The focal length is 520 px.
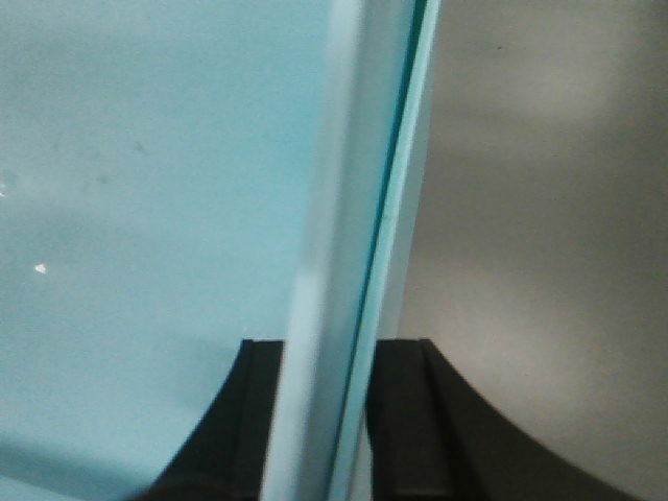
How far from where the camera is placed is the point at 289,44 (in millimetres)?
194

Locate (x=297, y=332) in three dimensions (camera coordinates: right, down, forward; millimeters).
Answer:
(-6, 17, 87)

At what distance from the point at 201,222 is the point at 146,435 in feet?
0.28

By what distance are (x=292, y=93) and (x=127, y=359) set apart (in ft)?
0.38

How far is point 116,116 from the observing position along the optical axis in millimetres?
195

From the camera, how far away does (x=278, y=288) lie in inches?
7.82

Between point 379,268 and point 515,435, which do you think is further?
point 379,268

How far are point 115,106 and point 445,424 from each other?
169 millimetres

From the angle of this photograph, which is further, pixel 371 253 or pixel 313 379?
pixel 371 253

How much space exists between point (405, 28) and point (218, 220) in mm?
105

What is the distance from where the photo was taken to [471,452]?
73 millimetres

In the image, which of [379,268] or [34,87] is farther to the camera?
[34,87]

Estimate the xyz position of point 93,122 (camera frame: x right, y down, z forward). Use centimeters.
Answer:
(-9.0, -4.2, 19.5)

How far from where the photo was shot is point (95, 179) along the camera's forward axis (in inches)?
7.59

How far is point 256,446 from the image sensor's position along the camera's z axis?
8.1cm

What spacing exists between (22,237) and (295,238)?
10.8 cm

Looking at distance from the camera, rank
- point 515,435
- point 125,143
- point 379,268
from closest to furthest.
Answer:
point 515,435 → point 379,268 → point 125,143

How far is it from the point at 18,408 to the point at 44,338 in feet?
0.10

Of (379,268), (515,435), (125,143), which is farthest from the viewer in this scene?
(125,143)

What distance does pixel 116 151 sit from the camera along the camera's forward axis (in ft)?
0.62

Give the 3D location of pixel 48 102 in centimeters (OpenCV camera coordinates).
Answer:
(-10.9, -5.0, 19.9)

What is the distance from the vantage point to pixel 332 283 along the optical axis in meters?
0.09

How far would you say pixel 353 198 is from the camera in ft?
0.33
